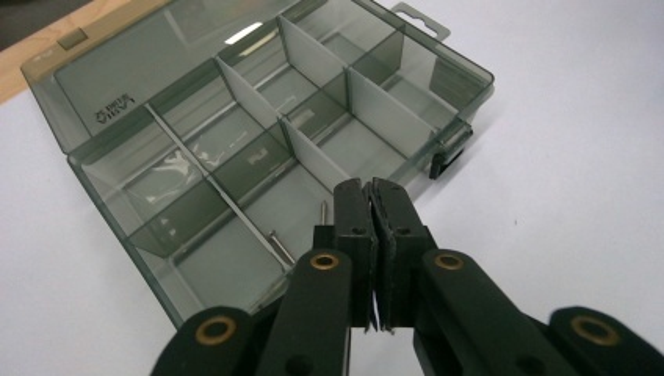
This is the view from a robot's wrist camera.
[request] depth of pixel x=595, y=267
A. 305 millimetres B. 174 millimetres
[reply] B
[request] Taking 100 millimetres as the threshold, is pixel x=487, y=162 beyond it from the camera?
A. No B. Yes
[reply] B
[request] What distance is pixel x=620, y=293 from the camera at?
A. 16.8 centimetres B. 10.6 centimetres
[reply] A
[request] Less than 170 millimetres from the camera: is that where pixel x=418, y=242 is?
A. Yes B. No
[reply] A
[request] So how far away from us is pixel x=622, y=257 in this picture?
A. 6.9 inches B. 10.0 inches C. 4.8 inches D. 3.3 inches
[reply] A
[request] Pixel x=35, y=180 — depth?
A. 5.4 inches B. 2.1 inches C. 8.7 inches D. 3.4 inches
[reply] C
